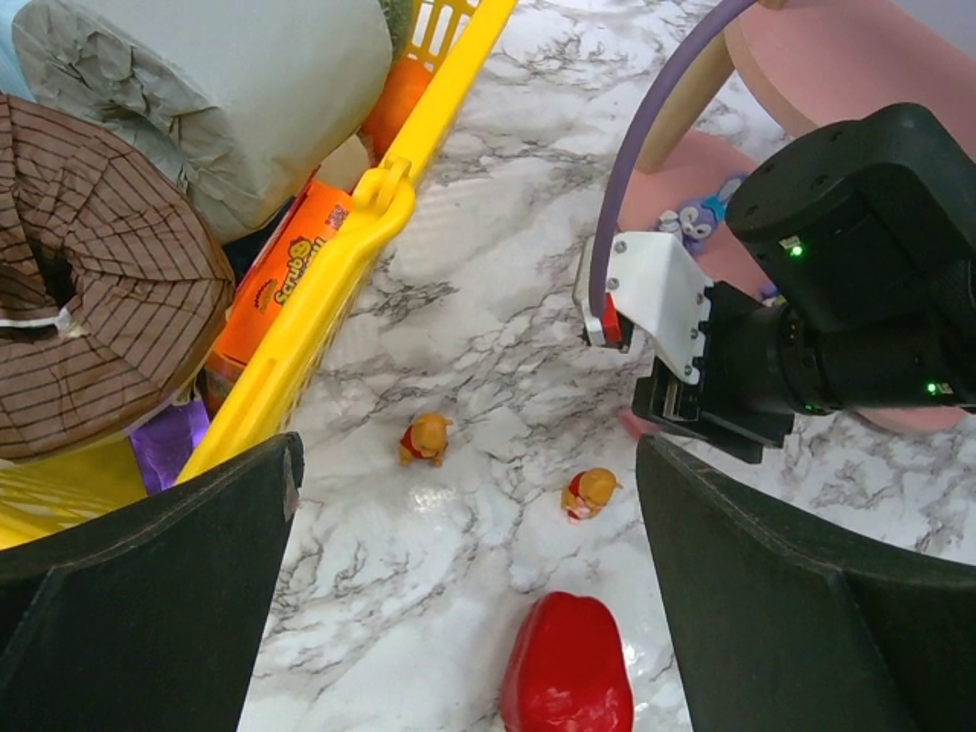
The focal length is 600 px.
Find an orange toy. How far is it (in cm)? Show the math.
Pixel: (424, 438)
Edges: (426, 415), (426, 458)
Apparent size = 458 - 415 = 43 px
Physical size ~ 2.8 cm
Depth = focal length * physical size / apparent size = 600 * 2.8 / 43 = 39.1 cm
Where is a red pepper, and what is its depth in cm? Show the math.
Pixel: (565, 685)
Edges: (510, 661), (624, 661)
Apparent size = 624 - 510 = 114 px
Physical size ~ 6.7 cm
Depth = focal length * physical size / apparent size = 600 * 6.7 / 114 = 35.3 cm
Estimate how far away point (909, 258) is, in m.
0.209
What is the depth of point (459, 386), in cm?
44.6
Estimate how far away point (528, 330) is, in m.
0.481
